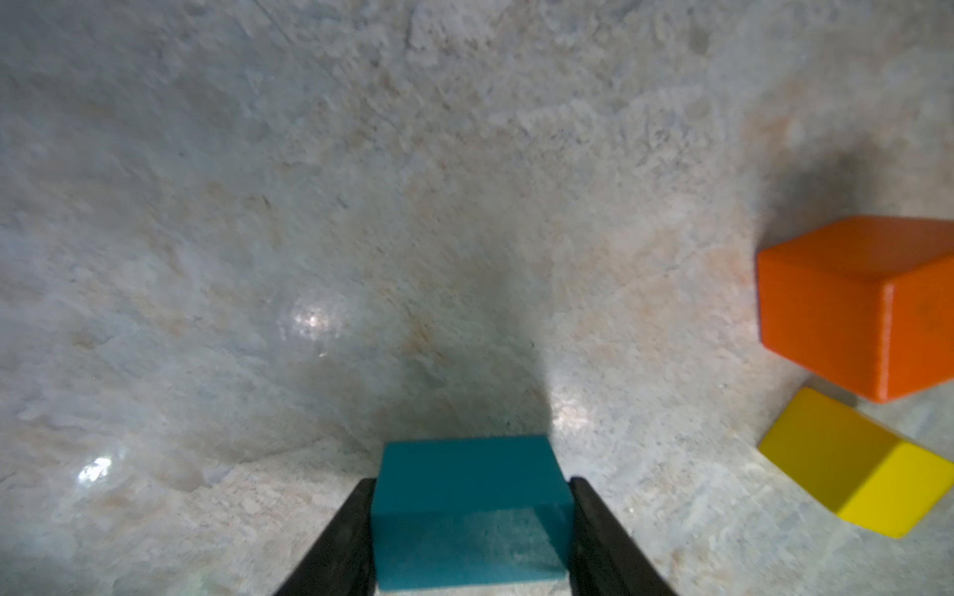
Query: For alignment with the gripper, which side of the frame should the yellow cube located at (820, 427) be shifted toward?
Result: Left
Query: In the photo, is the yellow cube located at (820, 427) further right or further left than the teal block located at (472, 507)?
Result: Right
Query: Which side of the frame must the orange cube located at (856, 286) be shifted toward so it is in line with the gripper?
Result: Left
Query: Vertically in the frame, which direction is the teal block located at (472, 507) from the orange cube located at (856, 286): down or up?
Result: Down
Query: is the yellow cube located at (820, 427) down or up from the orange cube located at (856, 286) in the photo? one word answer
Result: Down
